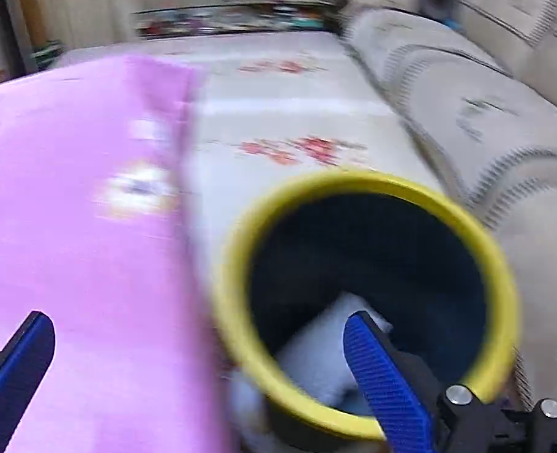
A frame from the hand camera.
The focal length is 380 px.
Which one is deeper in the image, pixel (352, 296) or pixel (370, 118)?
Pixel (370, 118).
distance camera pixel (8, 318)
0.17 m.
Pixel (44, 19) and pixel (428, 35): which one is nearer to the camera?
Pixel (428, 35).
